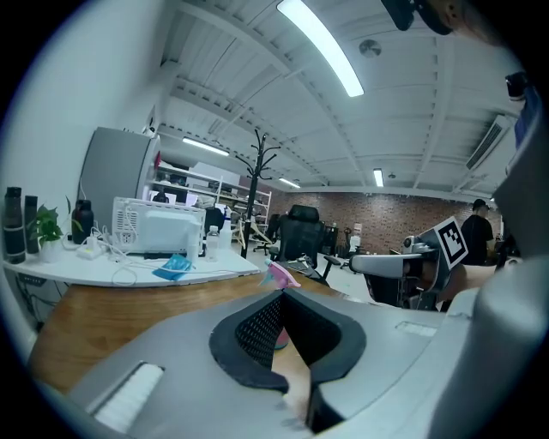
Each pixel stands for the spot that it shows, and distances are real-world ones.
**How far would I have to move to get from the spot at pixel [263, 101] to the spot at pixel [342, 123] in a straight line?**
136 centimetres

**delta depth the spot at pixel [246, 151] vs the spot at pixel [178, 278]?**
309 centimetres

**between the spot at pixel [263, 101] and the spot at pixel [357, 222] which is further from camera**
The spot at pixel [357, 222]

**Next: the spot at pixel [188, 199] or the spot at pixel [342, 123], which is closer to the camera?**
The spot at pixel [342, 123]

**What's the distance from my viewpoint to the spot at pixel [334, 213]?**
441 centimetres

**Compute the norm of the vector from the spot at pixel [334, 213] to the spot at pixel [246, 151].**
352 centimetres

